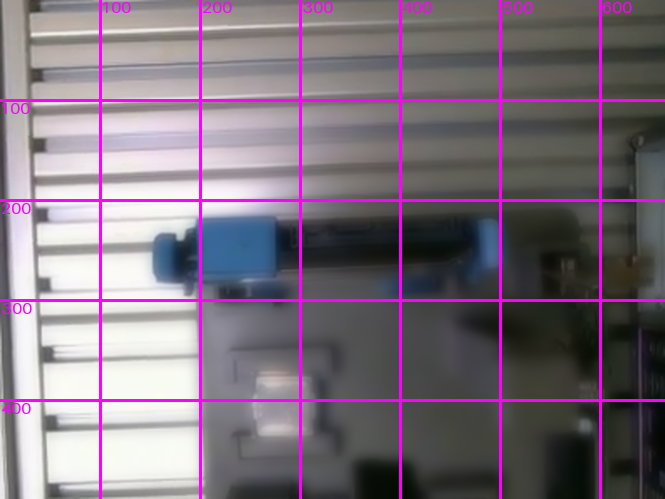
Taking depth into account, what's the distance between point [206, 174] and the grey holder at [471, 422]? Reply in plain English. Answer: Taking depth into account, point [206, 174] and the grey holder at [471, 422] are 204 mm apart.
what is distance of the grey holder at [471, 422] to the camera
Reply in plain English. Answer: From the viewpoint of this photo, the grey holder at [471, 422] is 367 mm away.
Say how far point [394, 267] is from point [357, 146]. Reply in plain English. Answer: The 3D distance between point [394, 267] and point [357, 146] comes to 168 mm.
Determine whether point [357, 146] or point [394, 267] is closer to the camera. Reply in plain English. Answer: Looking at point [357, 146] and point [394, 267], what sits nearer the lens is point [394, 267].
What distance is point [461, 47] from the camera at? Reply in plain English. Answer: The distance from the camera to point [461, 47] is 381 mm.
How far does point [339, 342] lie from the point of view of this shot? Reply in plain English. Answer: The camera sees point [339, 342] at a depth of 367 mm.
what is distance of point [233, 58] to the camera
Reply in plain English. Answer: Point [233, 58] sits 380 mm from the camera.
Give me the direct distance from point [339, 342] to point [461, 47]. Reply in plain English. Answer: In the real scene, point [339, 342] and point [461, 47] are separated by 181 mm, point to point.
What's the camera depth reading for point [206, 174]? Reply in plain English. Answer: The depth of point [206, 174] is 378 mm.
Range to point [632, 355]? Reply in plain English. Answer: Relative to the camera, point [632, 355] sits at a depth of 375 mm.
